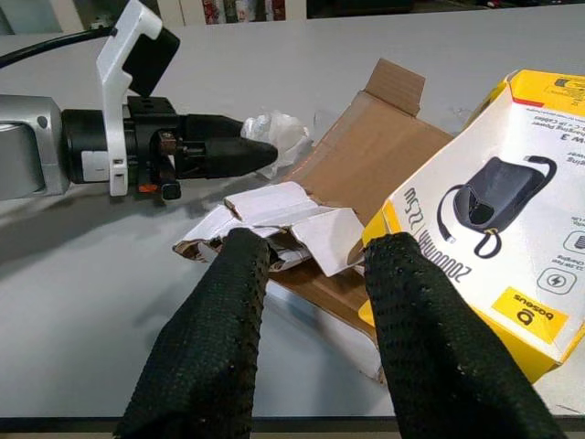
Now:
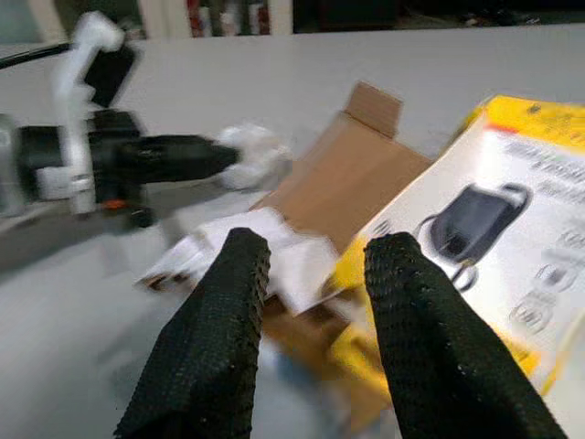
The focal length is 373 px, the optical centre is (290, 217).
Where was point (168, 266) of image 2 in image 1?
[199, 235]
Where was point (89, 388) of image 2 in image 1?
[127, 349]
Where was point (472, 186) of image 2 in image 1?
[496, 158]
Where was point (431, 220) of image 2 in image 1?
[455, 191]
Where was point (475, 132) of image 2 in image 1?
[499, 105]
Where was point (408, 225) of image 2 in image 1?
[432, 195]
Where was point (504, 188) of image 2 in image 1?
[528, 161]
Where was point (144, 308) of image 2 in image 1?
[175, 278]
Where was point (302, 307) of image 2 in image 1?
[330, 272]
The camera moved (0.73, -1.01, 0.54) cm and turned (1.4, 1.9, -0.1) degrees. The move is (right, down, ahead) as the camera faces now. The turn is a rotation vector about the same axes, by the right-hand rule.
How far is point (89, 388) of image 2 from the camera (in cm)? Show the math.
In image 1: (127, 349)
Lens distortion: small
Without the rotation = (127, 349) rotated by (-1.4, -1.9, 0.1) degrees = (110, 361)
Disparity in y = 361 − 388 = -27 px
Pixels from centre = 361 − 217 = 144 px
Depth = (focal length × move down − pixels from centre × move ahead) ÷ disparity = (373 × (-1.01) − 144 × 0.54) ÷ (-27) = (-376.73 − 77.76) ÷ (-27) = -454.49 ÷ (-27) = 16.8 cm
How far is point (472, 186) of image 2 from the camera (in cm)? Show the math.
In image 1: (496, 158)
Lens distortion: small
Without the rotation = (496, 158) rotated by (-1.4, -1.9, 0.1) degrees = (480, 169)
Disparity in y = 169 − 186 = -17 px
Pixels from centre = 169 − 217 = -48 px
Depth = (focal length × move down − pixels from centre × move ahead) ÷ disparity = (373 × (-1.01) − (-48) × 0.54) ÷ (-17) = (-376.73 − (-25.92)) ÷ (-17) = -350.81 ÷ (-17) = 20.6 cm
